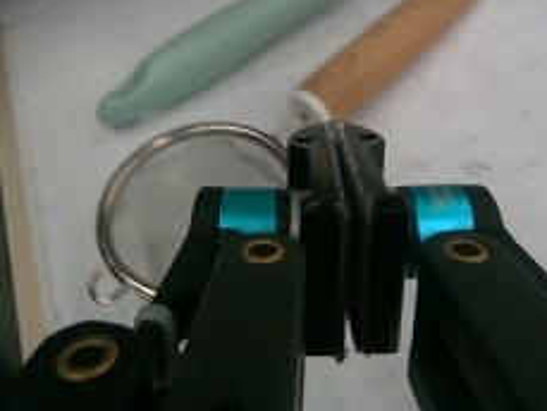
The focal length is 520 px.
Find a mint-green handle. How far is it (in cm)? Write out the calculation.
Pixel: (216, 46)
Edges: (208, 20), (237, 64)
Apparent span = sqrt((237 - 208)^2 + (64 - 20)^2) = 53 px
Physical span ≈ 2.3 cm
Depth = focal length * physical span / apparent span = 520 * 2.3 / 53 = 22.6 cm
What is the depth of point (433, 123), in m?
0.20
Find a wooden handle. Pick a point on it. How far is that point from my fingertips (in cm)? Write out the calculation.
Where the fingertips would meet: pixel (318, 177), depth ≈ 11.2 cm
Wooden handle: pixel (359, 70), depth ≈ 19.6 cm
Forward = object depth - fingertip depth = 19.6 - 11.2 = 8.4 cm
Right of the fingertips ≈ 2.2 cm
Down from the fingertips ≈ -3.5 cm
Distance = sqrt(forward^2 + right^2 + down^2) = sqrt(8.4^2 + 2.2^2 + (-3.5)^2) = 9.4 cm
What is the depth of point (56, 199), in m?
0.22
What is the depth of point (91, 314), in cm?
18.2
